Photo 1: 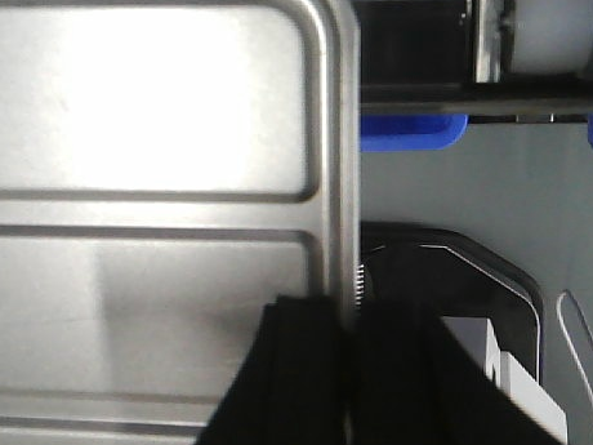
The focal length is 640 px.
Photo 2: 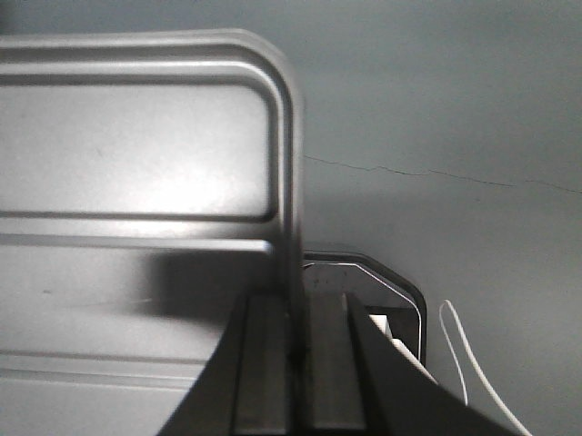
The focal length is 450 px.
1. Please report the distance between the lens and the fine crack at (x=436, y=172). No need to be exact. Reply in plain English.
Measured from the camera, the fine crack at (x=436, y=172) is 90 cm away.
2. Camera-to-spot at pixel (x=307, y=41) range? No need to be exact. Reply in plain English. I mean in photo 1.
The distance between the lens and the spot at pixel (x=307, y=41) is 12 cm.
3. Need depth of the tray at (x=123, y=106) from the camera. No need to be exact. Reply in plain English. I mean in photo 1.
The photo places the tray at (x=123, y=106) at a depth of 13 cm.
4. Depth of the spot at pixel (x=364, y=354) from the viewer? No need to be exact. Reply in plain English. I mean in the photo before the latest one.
The spot at pixel (x=364, y=354) lies at roughly 10 cm from the camera.
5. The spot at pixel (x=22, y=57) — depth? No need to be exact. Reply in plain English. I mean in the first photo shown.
The spot at pixel (x=22, y=57) is at a depth of 13 cm.
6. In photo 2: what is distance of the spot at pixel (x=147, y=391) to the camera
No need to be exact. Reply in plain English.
The camera sees the spot at pixel (x=147, y=391) at a depth of 14 cm.
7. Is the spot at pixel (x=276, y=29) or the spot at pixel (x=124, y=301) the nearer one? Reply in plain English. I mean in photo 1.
Of the spot at pixel (x=276, y=29) and the spot at pixel (x=124, y=301), the shallower in depth is the spot at pixel (x=276, y=29).
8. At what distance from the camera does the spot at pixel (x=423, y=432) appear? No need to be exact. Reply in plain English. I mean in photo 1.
The camera is separated from the spot at pixel (x=423, y=432) by 8 cm.
